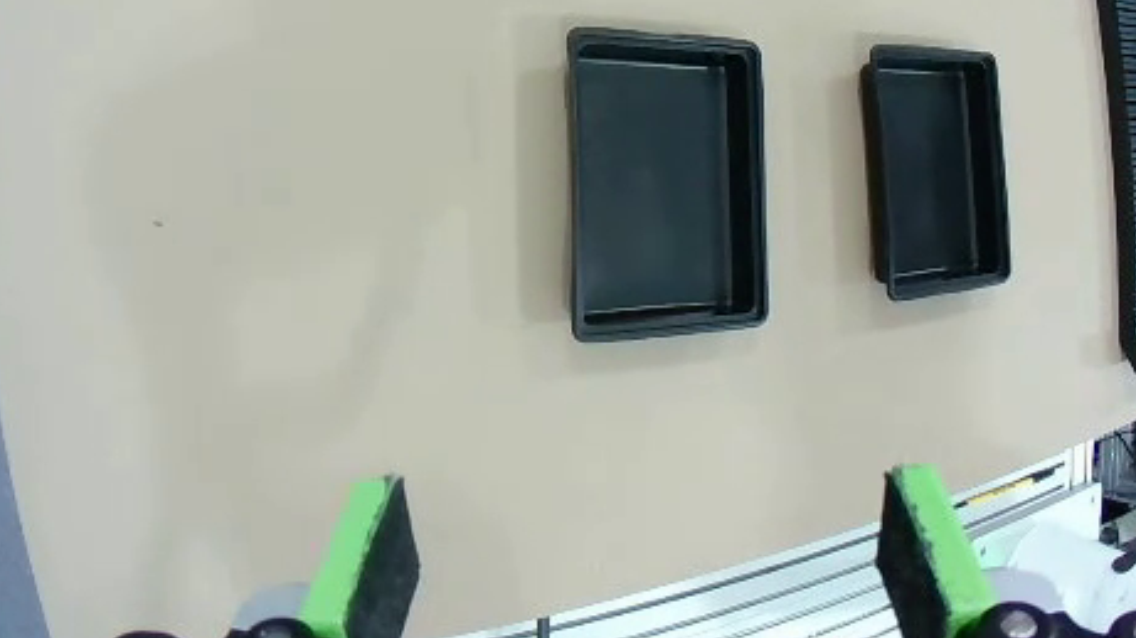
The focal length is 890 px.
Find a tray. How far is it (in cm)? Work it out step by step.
Position in the image: (664, 107)
Endpoints: (665, 39), (669, 334)
Span in pixels = sqrt((669 - 665)^2 + (334 - 39)^2) = 295 px
Real span ≈ 18.8 cm
Depth = focal length * real span / span in pixels = 890 * 18.8 / 295 = 56.7 cm
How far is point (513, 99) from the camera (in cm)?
53.9
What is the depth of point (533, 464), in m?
0.55
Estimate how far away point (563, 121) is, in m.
0.55
